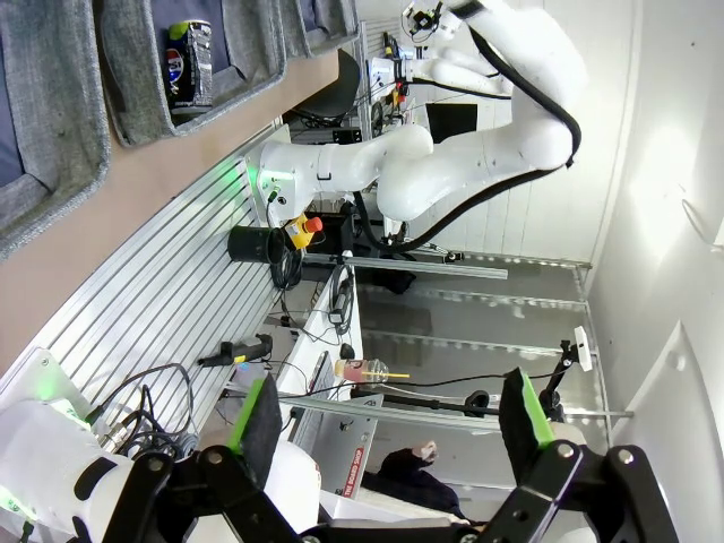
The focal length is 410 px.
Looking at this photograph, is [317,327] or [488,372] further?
[488,372]

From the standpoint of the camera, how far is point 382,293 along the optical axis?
3.997 m

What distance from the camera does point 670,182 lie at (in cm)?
210.6

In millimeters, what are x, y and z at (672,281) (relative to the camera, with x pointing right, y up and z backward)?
(1899, -27, -2034)

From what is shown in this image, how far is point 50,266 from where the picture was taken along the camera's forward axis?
0.299m

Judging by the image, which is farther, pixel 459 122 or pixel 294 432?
pixel 459 122

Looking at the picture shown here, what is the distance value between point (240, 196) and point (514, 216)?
129.00 inches

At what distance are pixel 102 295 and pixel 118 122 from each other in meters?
0.287

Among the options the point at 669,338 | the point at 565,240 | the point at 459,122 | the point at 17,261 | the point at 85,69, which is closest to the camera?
the point at 85,69

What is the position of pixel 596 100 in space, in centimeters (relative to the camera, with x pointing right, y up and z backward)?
(191.3, 146.1, -279.4)

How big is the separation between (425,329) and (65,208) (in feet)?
11.278

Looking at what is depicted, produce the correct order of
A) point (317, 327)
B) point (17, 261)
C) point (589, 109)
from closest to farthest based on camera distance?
point (17, 261), point (317, 327), point (589, 109)

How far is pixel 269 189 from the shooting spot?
0.930 metres

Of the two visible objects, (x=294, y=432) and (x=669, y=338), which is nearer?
(x=294, y=432)

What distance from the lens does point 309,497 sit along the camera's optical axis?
307 mm

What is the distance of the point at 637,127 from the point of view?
2603mm

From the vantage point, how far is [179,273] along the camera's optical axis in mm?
700

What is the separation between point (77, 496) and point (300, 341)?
76.1 cm

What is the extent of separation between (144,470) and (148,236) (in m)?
0.620

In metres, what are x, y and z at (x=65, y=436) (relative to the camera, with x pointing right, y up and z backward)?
(-0.337, -0.179, -0.346)

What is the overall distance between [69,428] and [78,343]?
5.80 inches

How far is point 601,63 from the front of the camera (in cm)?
261.0

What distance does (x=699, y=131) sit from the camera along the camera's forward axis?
1.693 metres
